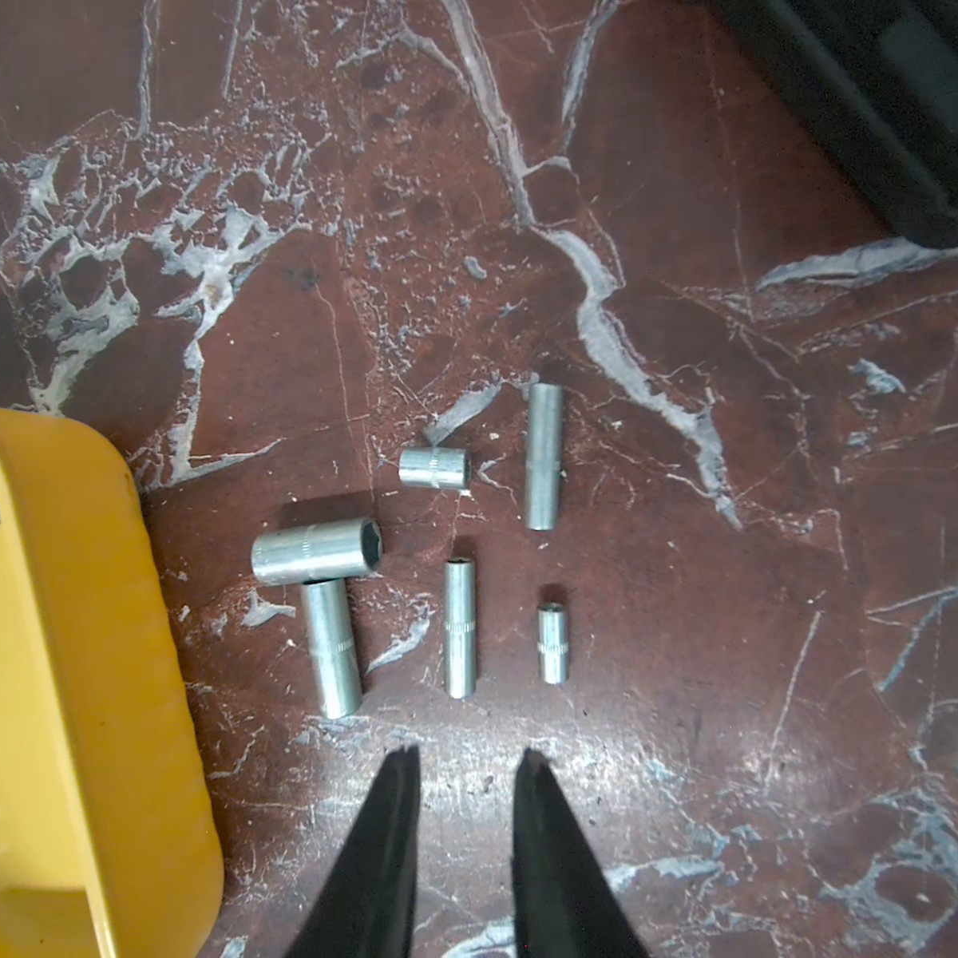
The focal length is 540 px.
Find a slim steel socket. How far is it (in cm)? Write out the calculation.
Pixel: (332, 550)
Opposite edges: (251, 562), (381, 543)
Span in the image = sqrt((381 - 251)^2 + (562 - 543)^2) = 131 px
Actual span: about 5.0 cm
Depth = focal length * actual span / span in the image = 540 * 5.0 / 131 = 20.6 cm
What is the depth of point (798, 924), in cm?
18.1
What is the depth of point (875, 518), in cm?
17.1
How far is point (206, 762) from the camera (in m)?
0.24
